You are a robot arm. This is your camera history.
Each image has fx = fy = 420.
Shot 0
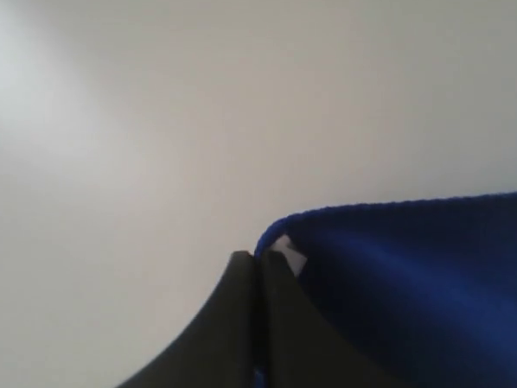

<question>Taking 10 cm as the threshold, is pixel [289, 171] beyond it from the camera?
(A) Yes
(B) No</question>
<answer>A</answer>
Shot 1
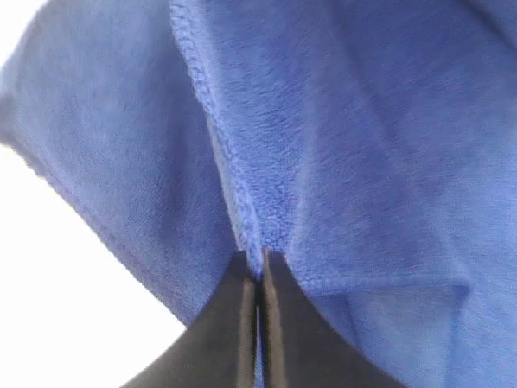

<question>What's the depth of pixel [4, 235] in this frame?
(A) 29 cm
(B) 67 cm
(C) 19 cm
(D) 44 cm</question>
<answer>C</answer>
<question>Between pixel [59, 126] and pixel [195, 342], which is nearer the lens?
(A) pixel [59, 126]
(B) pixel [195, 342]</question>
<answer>B</answer>
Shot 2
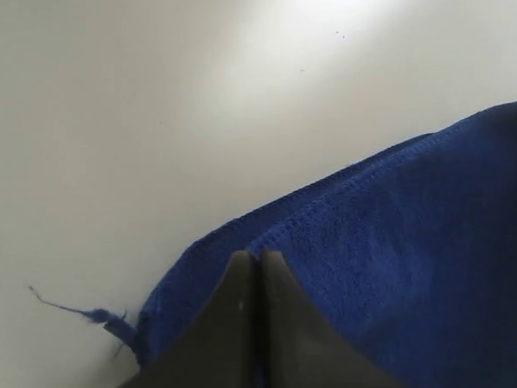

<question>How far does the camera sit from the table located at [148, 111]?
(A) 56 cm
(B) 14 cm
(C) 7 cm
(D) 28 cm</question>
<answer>D</answer>
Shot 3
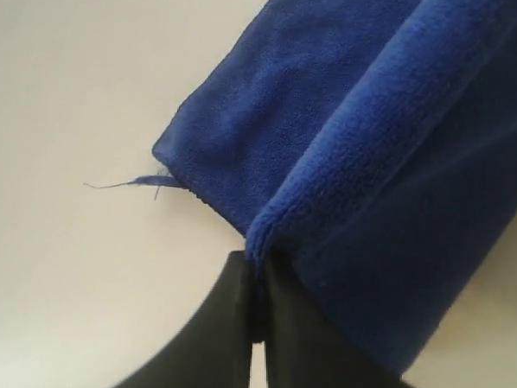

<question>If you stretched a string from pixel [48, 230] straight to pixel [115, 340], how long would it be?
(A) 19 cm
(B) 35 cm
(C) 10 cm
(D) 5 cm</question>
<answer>C</answer>
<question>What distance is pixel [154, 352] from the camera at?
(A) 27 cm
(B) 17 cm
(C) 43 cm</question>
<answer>A</answer>
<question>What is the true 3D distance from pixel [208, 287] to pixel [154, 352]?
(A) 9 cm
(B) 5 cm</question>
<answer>B</answer>
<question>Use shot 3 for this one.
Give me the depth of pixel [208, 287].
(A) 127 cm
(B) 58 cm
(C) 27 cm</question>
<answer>C</answer>
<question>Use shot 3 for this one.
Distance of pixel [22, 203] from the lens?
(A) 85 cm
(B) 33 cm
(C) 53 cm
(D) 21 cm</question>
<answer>B</answer>
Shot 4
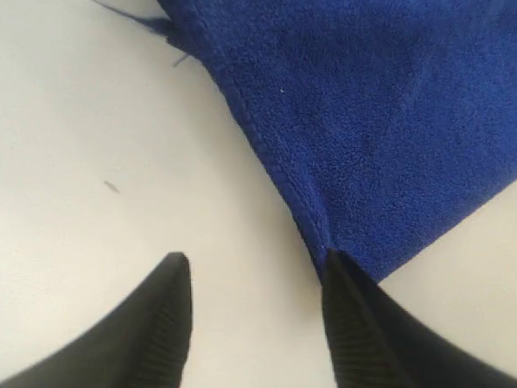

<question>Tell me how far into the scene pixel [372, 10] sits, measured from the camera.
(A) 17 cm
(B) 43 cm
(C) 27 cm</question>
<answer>A</answer>
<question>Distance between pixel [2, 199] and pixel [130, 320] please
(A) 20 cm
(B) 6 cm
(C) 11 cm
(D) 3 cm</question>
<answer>C</answer>
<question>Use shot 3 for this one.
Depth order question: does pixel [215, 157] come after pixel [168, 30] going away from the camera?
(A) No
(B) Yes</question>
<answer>A</answer>
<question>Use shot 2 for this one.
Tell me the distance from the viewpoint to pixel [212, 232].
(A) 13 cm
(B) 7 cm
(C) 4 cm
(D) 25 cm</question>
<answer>D</answer>
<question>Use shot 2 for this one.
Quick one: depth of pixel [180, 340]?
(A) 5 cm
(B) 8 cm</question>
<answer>B</answer>
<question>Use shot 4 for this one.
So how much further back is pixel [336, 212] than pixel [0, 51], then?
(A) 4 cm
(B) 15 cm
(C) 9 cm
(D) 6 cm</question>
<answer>D</answer>
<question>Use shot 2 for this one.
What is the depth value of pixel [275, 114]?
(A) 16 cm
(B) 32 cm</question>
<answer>B</answer>
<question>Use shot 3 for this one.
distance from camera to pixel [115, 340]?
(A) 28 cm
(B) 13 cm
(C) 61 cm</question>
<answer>A</answer>
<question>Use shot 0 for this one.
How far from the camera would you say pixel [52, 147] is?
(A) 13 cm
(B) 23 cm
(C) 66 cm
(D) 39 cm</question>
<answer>B</answer>
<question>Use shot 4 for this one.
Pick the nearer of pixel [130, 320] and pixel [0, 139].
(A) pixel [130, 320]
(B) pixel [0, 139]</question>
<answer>A</answer>
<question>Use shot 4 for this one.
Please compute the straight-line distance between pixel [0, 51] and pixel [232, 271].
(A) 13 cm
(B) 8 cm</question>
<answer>A</answer>
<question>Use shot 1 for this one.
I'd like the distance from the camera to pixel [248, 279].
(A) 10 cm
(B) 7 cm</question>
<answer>A</answer>
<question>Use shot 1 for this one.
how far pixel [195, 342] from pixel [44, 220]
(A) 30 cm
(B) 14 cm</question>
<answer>B</answer>
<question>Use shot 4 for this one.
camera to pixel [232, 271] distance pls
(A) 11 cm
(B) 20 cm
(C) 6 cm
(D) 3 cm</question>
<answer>B</answer>
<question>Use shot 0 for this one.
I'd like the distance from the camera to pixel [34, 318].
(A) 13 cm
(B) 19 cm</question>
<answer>B</answer>
